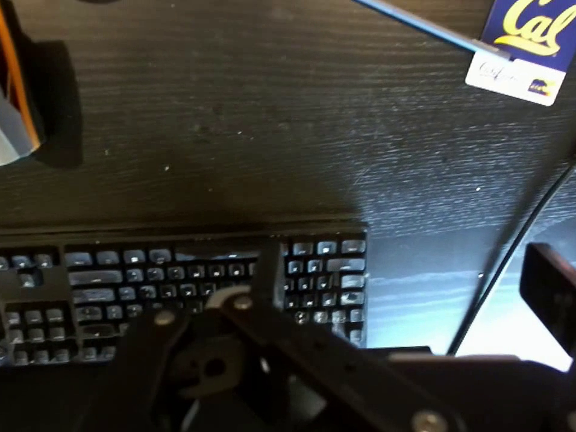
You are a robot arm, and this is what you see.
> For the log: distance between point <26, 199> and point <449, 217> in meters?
0.415
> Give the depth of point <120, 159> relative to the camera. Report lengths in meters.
0.420
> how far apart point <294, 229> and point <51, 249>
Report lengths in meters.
0.226
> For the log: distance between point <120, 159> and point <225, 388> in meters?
0.347
